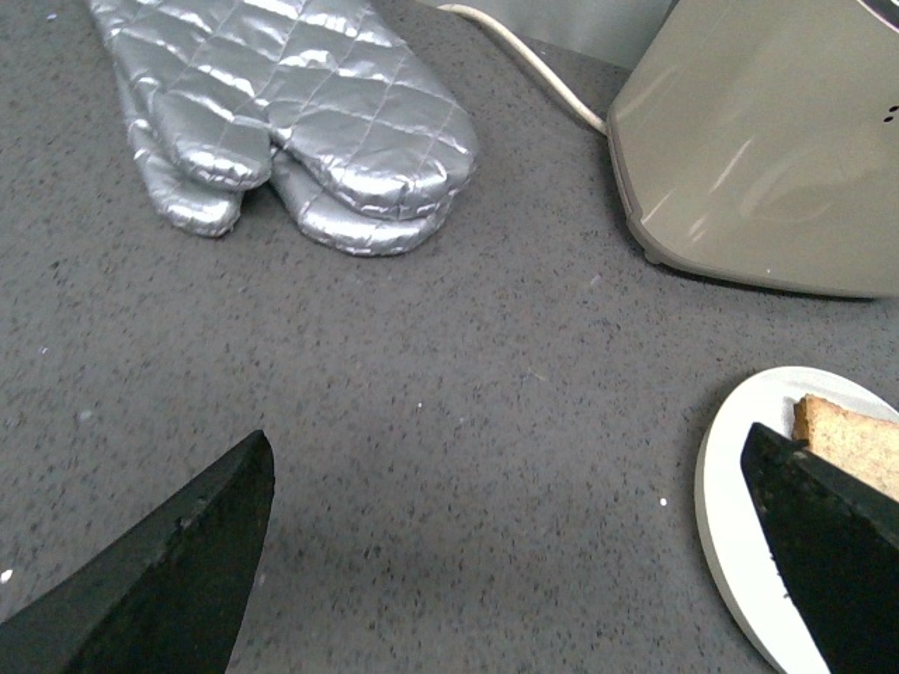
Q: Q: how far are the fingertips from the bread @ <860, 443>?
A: 0.311 metres
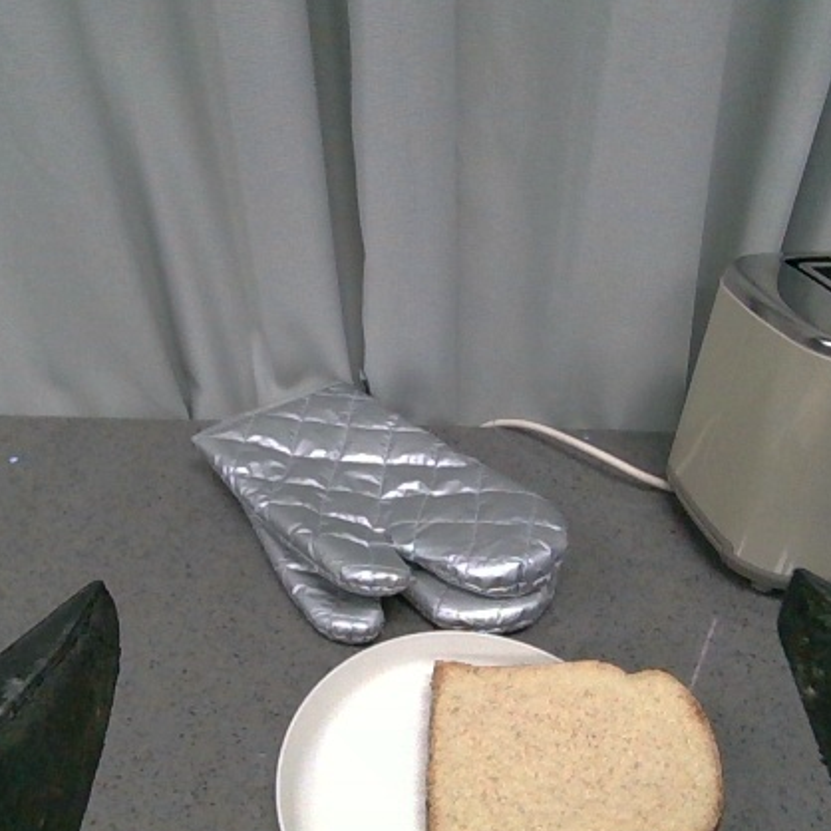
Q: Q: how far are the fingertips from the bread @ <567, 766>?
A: 0.327 metres
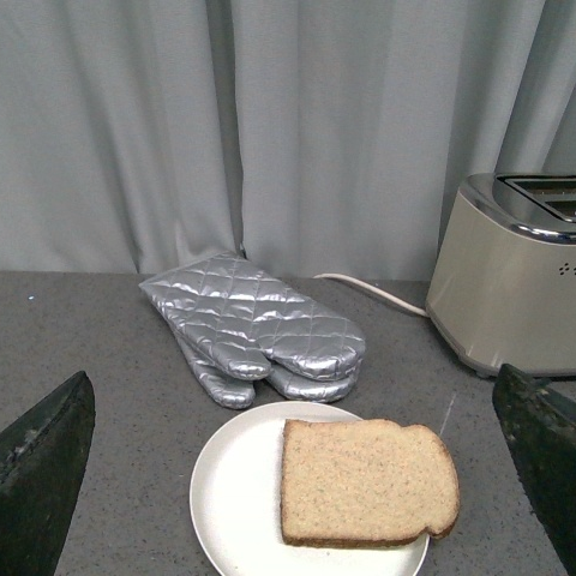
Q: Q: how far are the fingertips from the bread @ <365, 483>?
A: 0.328 metres
